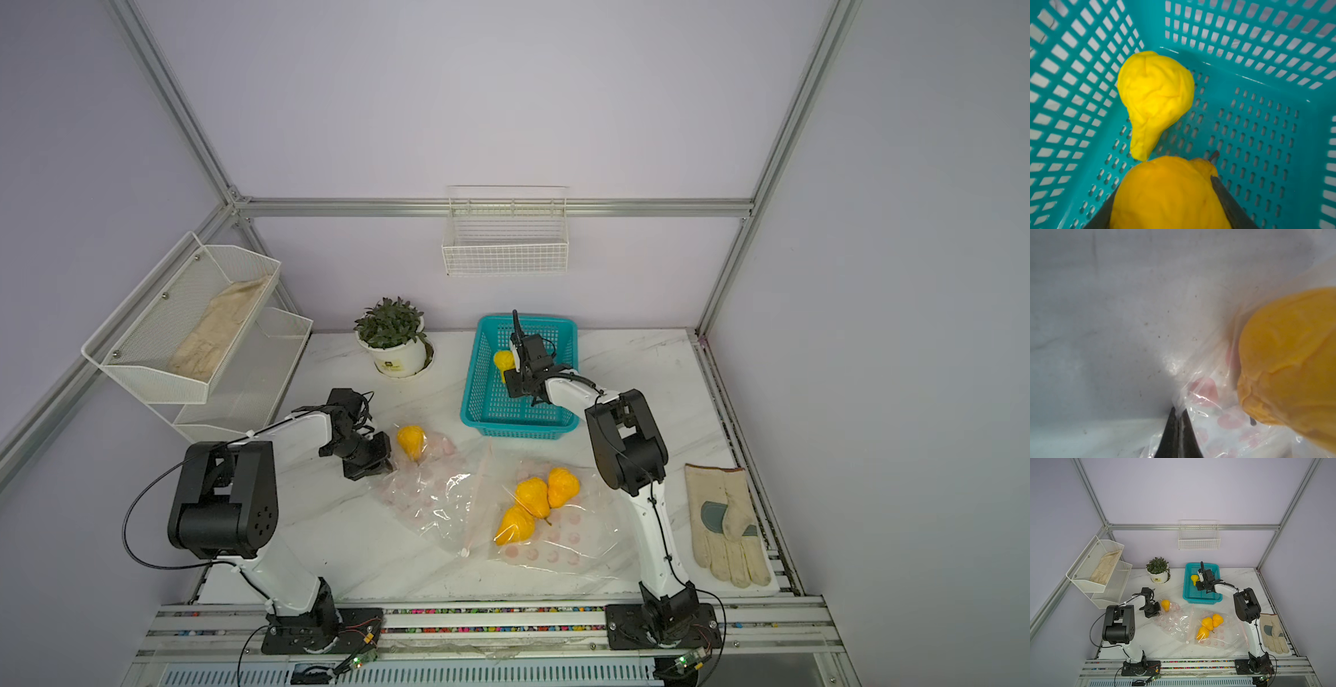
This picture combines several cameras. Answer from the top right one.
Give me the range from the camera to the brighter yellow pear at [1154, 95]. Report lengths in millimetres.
I'd say 86 millimetres.
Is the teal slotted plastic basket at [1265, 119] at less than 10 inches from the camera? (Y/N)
Y
